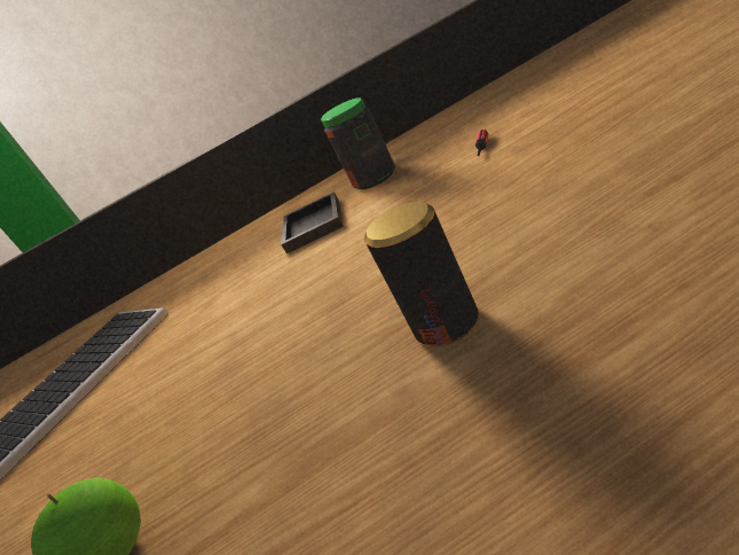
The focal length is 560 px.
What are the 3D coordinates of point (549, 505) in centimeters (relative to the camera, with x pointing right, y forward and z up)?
(11.1, 33.8, -14.0)

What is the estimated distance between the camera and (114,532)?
440 mm

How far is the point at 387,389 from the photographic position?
1.629ft

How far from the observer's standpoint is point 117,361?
31.72 inches

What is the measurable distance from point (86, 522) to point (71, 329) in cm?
68.8

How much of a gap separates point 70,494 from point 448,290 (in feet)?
1.145

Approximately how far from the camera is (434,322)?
493 millimetres

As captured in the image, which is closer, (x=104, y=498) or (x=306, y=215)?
(x=104, y=498)

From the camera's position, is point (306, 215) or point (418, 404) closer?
point (418, 404)

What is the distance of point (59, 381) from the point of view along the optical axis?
2.669 ft

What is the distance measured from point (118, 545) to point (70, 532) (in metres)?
0.038

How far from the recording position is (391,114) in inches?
43.34

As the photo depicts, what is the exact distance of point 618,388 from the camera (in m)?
0.386

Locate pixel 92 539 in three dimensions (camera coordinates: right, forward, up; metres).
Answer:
(-0.211, 0.429, -0.200)

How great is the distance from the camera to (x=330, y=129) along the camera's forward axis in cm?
90.4

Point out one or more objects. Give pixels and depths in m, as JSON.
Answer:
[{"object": "tray", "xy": [311, 219], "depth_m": 0.939}, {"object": "jar", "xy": [359, 143], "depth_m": 0.903}, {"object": "keyboard", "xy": [31, 421], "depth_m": 0.737}, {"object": "can", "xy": [422, 273], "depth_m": 0.468}]

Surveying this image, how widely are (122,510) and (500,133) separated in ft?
2.394
